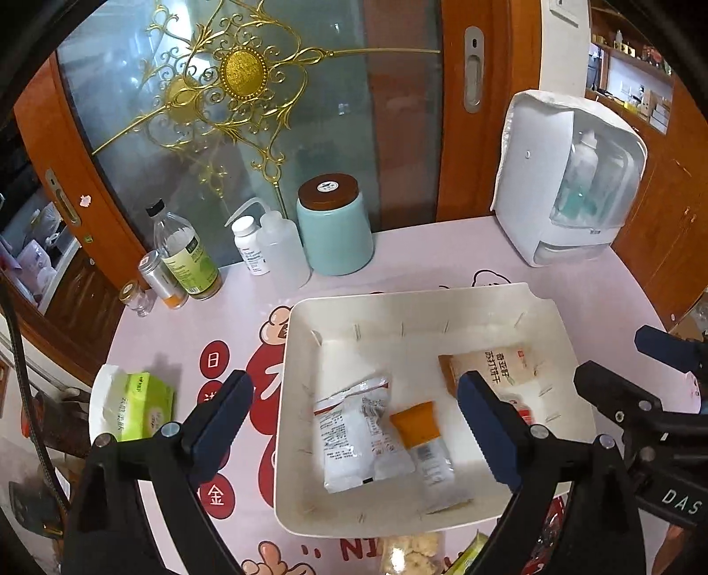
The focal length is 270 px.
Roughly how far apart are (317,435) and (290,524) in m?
0.12

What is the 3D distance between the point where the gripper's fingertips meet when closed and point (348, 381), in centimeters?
21.3

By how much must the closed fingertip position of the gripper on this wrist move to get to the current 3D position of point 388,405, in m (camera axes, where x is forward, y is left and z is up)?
(0.169, -0.043, -0.089)

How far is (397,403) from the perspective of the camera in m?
0.31

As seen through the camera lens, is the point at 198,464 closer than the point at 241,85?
Yes

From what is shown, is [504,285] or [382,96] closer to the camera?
[504,285]

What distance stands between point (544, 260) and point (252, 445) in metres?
0.54

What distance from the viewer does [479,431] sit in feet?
0.28

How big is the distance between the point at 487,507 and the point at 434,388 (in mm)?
169

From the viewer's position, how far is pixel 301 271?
1.392 feet

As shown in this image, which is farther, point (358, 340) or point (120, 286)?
point (120, 286)

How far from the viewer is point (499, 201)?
436 mm

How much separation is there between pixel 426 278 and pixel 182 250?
39.1cm

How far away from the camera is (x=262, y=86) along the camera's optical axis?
11.21 inches

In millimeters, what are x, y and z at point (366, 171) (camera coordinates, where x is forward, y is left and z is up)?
(454, -27, 232)

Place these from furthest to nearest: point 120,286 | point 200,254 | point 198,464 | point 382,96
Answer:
1. point 120,286
2. point 200,254
3. point 382,96
4. point 198,464

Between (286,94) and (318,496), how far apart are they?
524 mm

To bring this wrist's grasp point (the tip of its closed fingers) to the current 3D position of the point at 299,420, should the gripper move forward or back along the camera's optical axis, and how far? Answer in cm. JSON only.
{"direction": "forward", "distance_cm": 13.7}

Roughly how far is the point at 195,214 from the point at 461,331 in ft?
1.63

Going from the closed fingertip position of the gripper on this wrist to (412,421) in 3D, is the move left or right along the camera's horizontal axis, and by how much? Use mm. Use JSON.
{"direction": "right", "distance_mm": 67}

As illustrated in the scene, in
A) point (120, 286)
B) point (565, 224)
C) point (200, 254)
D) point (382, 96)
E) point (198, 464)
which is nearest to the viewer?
point (198, 464)

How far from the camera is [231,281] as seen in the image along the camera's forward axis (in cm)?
46.7

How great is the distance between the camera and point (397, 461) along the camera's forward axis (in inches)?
9.10

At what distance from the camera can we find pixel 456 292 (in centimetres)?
29.5

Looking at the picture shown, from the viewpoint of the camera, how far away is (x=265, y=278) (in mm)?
462

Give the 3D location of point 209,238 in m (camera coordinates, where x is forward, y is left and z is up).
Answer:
(0.478, 0.281, 0.122)

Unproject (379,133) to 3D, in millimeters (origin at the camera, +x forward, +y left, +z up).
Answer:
(397, -46, 280)
